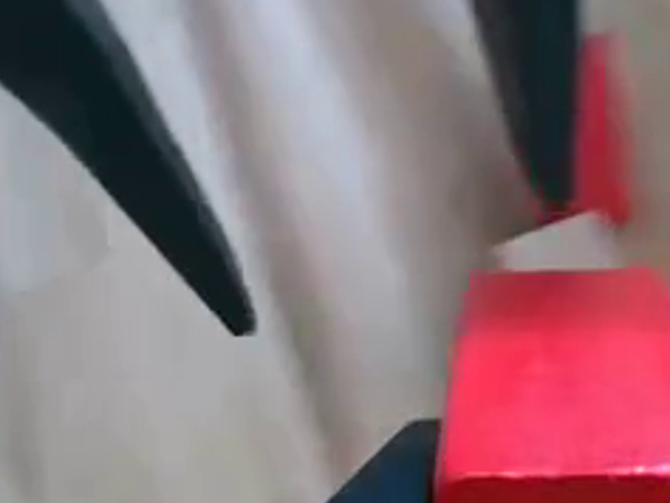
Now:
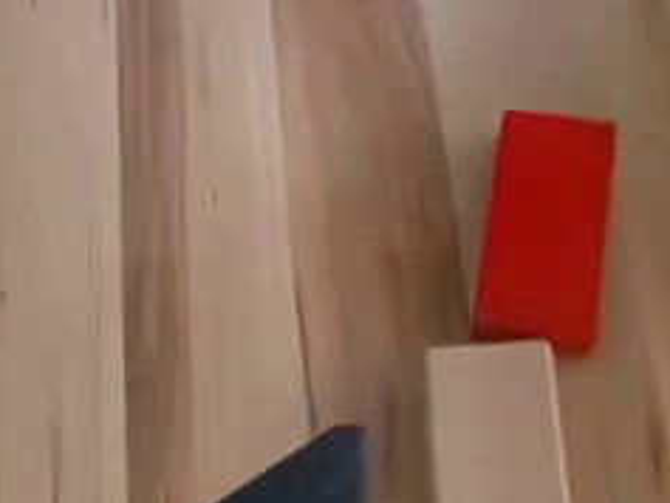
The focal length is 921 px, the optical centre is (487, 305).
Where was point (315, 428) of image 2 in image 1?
[432, 336]
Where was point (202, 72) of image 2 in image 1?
[271, 94]
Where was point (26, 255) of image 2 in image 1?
hidden
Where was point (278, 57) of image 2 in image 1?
[325, 65]
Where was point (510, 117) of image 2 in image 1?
hidden
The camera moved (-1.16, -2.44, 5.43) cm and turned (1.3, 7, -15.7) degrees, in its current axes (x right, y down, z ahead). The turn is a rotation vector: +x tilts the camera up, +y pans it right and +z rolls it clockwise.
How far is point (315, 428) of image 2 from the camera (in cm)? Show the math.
In image 1: (432, 336)
Lens distortion: small
Without the rotation = (432, 336) rotated by (-1.3, -7, 15.7) degrees = (310, 326)
Parallax in y = 326 - 428 = -102 px
Pixels from centre = 326 - 305 = 21 px
Depth = (focal length * move down - pixels from centre * move ahead) / parallax = (921 * (-2.44) - 21 * 5.43) / (-102) = (-2247.24 - 114.03) / (-102) = -2361.27 / (-102) = 23.1 cm
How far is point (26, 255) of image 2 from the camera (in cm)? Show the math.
In image 1: hidden, so can't triangulate
Depth by eye ≈ 24.0 cm
